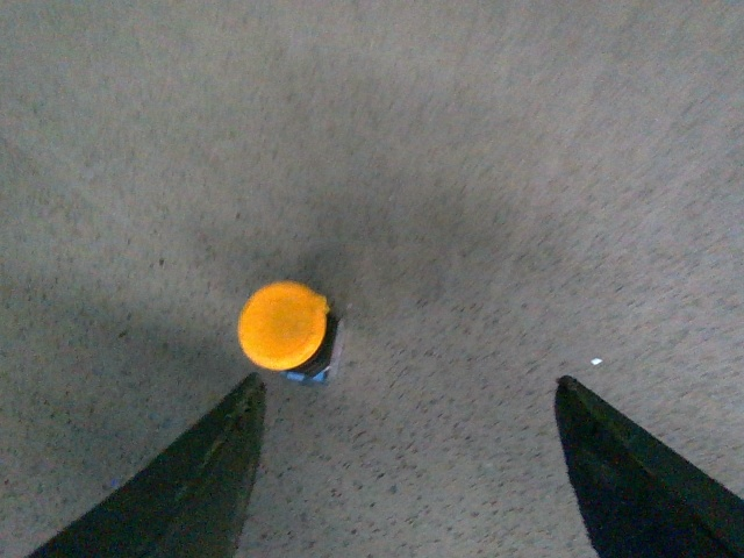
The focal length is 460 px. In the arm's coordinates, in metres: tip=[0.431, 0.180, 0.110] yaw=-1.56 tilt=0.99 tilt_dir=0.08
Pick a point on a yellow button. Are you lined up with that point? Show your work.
Yellow button: at (283, 322)
Where the gripper would land, going straight down: (415, 457)
Offset right in the image ≈ -0.052 m
Offset up in the image ≈ 0.044 m
Image right, in the arm's axes = (cos(yaw), sin(yaw)) = (cos(-1.56), sin(-1.56)) = (0.011, -1.000)
Image up, in the arm's axes = (-sin(yaw), cos(yaw)) = (1.000, 0.011)
Move = offset right × image right + offset up × image up = -0.052 × (0.011, -1.000) + 0.044 × (1.000, 0.011) = (0.043, 0.052) m
Target = tip + move = (0.431, 0.180) + (0.043, 0.052) = (0.474, 0.232) m
Length of the move = √(0.043² + 0.052²) = 0.067 m
Lined up (within 0.02 m)? 0.067 ≥ 0.02, so no
